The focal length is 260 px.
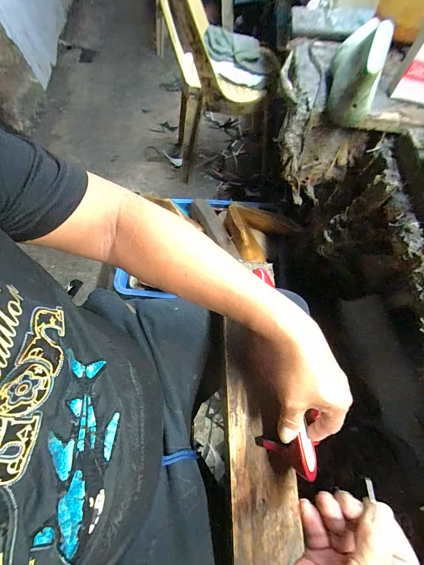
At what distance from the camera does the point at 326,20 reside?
1.679ft

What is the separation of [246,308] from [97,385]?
0.526ft

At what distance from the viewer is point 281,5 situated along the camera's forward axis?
3.713 feet

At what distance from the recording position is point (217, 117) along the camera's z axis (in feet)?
4.441

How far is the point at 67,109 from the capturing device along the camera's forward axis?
1.448 m

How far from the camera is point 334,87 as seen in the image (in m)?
0.397

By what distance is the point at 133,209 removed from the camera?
0.896 feet

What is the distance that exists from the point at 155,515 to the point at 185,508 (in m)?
0.038

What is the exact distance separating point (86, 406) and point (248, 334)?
0.758 ft

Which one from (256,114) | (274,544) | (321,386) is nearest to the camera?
(321,386)

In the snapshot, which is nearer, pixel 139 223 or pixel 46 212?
pixel 46 212

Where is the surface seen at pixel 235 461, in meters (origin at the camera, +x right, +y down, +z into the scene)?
(0.030, 0.229, 0.333)

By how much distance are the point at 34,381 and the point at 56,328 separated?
4.2 cm

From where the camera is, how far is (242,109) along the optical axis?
3.159ft

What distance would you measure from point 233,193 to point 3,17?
5.058 ft

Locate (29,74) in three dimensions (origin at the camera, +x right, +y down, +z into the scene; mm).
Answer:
(-896, -1024, 1281)

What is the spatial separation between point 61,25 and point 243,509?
2.419 metres

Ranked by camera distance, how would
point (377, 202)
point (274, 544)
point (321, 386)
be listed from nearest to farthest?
point (321, 386) < point (274, 544) < point (377, 202)

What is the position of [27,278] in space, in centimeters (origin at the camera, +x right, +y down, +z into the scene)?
(-14.8, -0.3, 20.9)

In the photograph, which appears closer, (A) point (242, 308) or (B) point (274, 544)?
(A) point (242, 308)

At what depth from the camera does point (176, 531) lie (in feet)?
1.090

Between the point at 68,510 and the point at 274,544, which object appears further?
the point at 274,544

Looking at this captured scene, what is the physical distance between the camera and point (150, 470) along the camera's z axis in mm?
276
